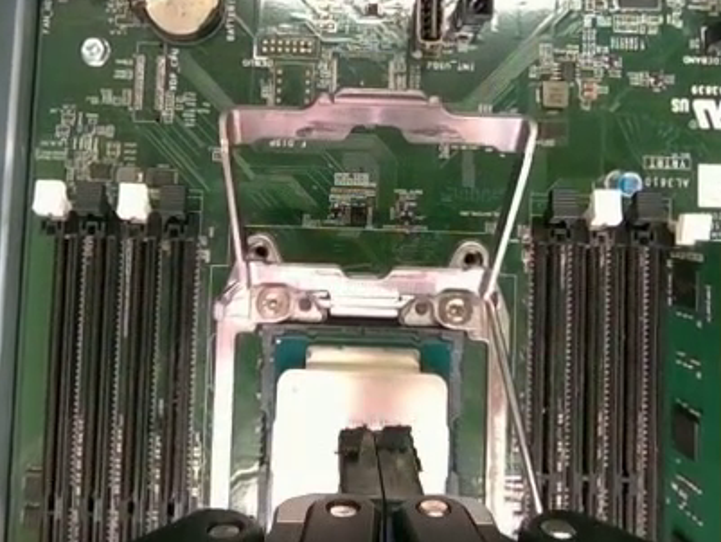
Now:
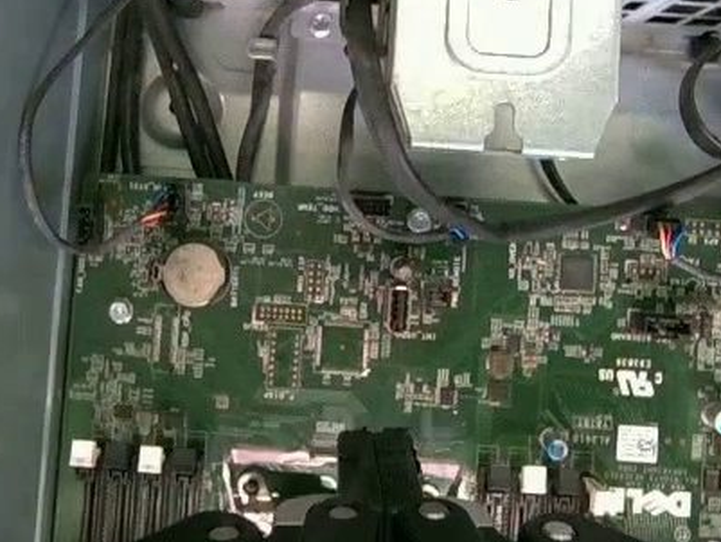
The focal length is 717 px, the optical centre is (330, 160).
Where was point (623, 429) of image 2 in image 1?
[704, 169]
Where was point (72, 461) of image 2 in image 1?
[38, 215]
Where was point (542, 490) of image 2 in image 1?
[616, 219]
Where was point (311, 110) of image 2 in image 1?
out of view
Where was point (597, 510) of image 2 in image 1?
[686, 239]
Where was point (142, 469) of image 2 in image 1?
[124, 215]
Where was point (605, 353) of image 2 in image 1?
[677, 80]
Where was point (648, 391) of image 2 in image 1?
out of view
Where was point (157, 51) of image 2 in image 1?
out of view
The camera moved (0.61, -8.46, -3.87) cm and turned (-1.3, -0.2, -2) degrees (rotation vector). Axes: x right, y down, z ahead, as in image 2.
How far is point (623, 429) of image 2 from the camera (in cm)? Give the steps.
Match in image 1: (704, 169)
Lens distortion: small
Without the rotation = (704, 169) rotated by (1.3, 0.2, 2) degrees = (707, 166)
Parallax in y = 166 - 429 = -263 px
Pixels from centre = 166 - 160 = 6 px
Depth = (focal length * move down - pixels from centre * move ahead) / parallax = (717 * (-8.46) - 6 * (-3.87)) / (-263) = (-6065.82 - (-23.22)) / (-263) = -6042.6 / (-263) = 23.0 cm
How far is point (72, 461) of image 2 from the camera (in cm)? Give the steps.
Match in image 1: (38, 215)
Lens distortion: small
Without the rotation = (38, 215) rotated by (1.3, 0.2, 2) degrees = (40, 188)
Parallax in y = 188 - 461 = -273 px
Pixels from centre = 188 - 160 = 28 px
Depth = (focal length * move down - pixels from centre * move ahead) / parallax = (717 * (-8.46) - 28 * (-3.87)) / (-273) = (-6065.82 - (-108.36)) / (-273) = -5957.46 / (-273) = 21.8 cm
